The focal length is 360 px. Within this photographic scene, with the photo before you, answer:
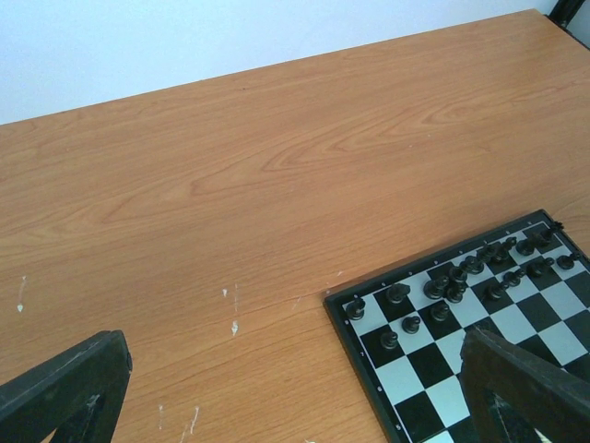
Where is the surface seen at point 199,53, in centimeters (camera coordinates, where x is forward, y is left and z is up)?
(50.9, 13.1, 24.0)

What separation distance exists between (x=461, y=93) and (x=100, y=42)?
1.658 ft

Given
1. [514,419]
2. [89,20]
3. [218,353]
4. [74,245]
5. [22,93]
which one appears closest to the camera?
[514,419]

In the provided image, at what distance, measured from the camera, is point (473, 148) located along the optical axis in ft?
1.58

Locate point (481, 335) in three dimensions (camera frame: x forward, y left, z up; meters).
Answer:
(0.086, -0.046, -0.027)

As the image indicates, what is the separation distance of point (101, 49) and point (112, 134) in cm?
10.6

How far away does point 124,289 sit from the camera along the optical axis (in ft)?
1.22

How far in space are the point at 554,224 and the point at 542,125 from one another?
211mm

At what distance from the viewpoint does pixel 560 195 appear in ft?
1.45

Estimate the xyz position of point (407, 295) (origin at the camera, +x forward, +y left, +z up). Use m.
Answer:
(0.356, -0.114, -0.072)

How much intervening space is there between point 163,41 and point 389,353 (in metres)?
0.47

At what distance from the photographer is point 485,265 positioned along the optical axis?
1.226 feet

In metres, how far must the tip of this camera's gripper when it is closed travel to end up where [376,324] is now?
0.27

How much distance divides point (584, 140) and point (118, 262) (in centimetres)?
61.9

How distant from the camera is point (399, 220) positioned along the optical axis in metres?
0.42

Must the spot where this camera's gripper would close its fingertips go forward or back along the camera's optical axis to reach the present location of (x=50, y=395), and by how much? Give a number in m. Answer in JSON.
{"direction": "back", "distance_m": 0.029}

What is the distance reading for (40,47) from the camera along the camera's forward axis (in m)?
0.43

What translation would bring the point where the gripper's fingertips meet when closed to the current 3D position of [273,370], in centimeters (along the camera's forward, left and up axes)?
(23.8, 1.8, -10.2)

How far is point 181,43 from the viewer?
488 millimetres

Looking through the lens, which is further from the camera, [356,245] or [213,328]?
[356,245]

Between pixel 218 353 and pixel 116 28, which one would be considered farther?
pixel 116 28

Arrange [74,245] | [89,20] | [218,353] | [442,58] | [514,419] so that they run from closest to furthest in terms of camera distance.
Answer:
1. [514,419]
2. [218,353]
3. [74,245]
4. [89,20]
5. [442,58]

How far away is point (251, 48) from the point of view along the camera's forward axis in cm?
53.0

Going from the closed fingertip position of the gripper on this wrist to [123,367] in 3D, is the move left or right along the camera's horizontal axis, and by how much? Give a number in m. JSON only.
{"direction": "left", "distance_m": 0.045}

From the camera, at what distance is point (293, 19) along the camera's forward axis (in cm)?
51.6

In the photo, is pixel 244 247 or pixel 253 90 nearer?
pixel 244 247

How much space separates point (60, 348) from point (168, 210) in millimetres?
175
